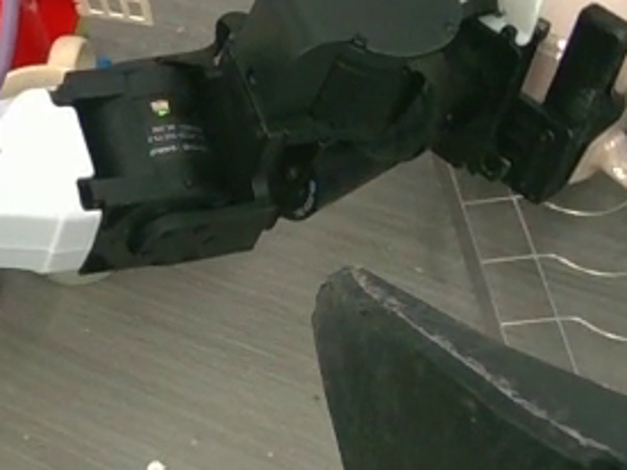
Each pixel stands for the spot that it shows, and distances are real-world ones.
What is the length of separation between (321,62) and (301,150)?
0.05 m

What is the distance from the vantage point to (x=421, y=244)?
2.182ft

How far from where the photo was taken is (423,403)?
4.57 inches

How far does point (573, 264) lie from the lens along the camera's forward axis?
660 millimetres

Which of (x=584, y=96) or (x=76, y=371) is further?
(x=76, y=371)

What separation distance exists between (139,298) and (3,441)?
127 millimetres

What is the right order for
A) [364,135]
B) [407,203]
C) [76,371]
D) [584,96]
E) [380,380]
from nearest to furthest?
[380,380]
[364,135]
[584,96]
[76,371]
[407,203]

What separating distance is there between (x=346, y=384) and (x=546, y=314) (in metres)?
0.52

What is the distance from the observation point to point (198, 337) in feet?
2.08

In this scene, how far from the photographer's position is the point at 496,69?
45.1 cm

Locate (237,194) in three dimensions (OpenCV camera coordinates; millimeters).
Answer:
(-31, -16, 402)

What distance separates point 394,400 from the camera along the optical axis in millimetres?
125

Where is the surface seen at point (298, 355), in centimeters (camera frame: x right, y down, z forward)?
(-1.2, 7.4, 63.2)

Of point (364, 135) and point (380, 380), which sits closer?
point (380, 380)

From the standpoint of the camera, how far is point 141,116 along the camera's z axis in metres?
0.39

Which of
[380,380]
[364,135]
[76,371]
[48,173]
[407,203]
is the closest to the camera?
[380,380]

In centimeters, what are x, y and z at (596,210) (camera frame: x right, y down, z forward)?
(16.8, -1.7, 67.6)

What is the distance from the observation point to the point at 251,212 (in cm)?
40.3

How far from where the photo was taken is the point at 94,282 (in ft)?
2.11

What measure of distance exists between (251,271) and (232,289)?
17mm

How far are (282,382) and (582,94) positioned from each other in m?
0.26

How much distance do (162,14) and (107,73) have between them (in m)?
0.36
